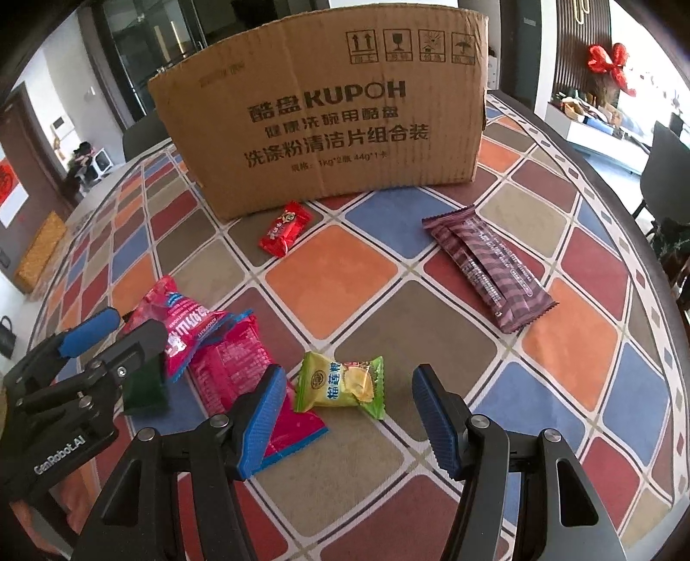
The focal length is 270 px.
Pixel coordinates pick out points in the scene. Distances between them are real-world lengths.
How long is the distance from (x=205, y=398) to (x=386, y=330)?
0.107m

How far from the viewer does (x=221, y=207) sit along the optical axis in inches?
7.90

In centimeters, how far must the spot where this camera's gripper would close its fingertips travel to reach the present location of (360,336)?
2.1

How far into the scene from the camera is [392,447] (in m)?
0.110

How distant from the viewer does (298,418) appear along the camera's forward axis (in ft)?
0.377

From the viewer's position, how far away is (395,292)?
154 mm

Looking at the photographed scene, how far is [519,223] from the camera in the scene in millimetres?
170

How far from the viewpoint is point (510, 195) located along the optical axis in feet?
0.616

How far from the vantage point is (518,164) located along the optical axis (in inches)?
8.39

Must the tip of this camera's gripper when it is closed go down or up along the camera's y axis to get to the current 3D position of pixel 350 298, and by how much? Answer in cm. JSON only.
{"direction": "up", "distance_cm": 3.6}

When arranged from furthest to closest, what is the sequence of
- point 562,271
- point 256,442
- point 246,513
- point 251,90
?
point 562,271 → point 251,90 → point 246,513 → point 256,442

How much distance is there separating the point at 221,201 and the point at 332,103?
121 mm

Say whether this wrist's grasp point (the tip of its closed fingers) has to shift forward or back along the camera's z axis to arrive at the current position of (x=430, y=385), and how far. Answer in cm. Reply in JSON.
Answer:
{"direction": "back", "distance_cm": 3.3}

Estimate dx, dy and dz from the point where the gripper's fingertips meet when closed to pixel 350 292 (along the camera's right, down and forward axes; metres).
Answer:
(0.000, -0.039, 0.030)

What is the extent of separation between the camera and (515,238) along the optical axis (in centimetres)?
16.2

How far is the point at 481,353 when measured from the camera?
12.6 centimetres

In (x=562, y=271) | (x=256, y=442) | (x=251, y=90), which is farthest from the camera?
(x=562, y=271)

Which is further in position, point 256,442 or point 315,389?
point 315,389

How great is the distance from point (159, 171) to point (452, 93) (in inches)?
20.35

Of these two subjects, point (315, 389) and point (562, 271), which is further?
point (562, 271)

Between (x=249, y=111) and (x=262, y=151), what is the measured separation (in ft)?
0.108

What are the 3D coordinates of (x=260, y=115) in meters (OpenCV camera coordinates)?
(-0.058, -0.119, 0.137)

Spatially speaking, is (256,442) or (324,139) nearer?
(256,442)

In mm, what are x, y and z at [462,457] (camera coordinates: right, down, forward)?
(33, 47, 62)

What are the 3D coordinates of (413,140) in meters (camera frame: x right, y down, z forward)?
(0.046, -0.111, 0.162)

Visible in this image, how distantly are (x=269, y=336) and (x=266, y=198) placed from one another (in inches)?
4.61

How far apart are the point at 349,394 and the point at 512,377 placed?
86 millimetres
